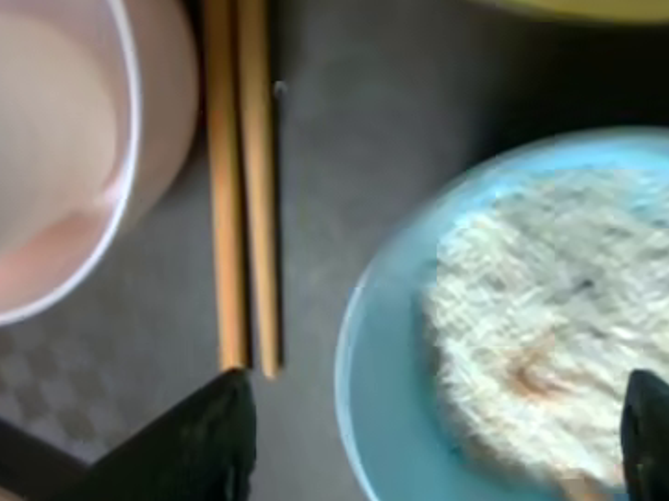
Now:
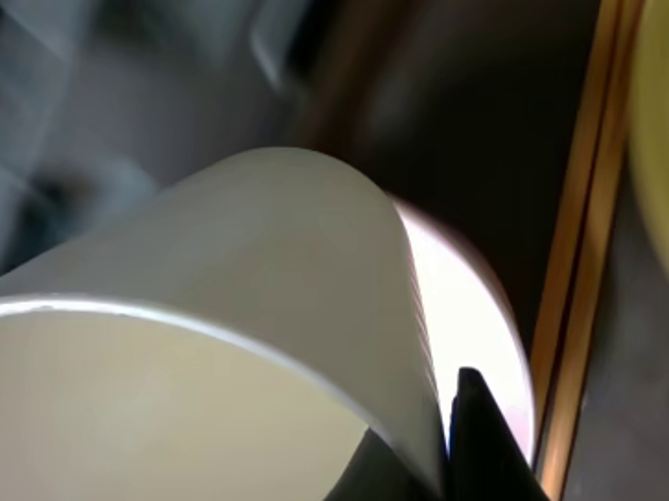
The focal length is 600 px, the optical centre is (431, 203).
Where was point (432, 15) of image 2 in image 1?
out of view
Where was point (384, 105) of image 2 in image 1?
out of view
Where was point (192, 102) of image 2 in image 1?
out of view
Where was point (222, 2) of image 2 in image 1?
out of view
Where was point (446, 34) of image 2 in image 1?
out of view
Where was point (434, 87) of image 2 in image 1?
out of view
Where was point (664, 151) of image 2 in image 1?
out of view
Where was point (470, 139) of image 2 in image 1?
out of view
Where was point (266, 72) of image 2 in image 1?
out of view
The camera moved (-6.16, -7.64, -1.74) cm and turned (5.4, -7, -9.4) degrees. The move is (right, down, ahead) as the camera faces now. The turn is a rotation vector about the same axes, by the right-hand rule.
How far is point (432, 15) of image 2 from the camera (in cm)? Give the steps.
Match in image 1: out of view, so can't triangulate
Depth by eye ≈ 18.8 cm
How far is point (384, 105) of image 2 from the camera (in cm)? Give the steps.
Match in image 1: out of view, so can't triangulate
Depth by eye ≈ 19.7 cm
